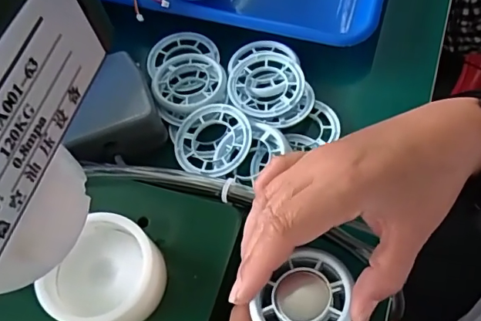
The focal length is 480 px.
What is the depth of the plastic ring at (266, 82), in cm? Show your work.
Edge pixels: (227, 85), (305, 85)
Actual size ≈ 5.9 cm
Apparent size = 305 − 227 = 78 px
Depth = focal length × actual size / apparent size = 480 × 5.9 / 78 = 36.3 cm
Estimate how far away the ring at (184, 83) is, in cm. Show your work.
Edge pixels: (150, 85), (226, 85)
Actual size ≈ 5.8 cm
Apparent size = 226 − 150 = 76 px
Depth = focal length × actual size / apparent size = 480 × 5.8 / 76 = 36.6 cm
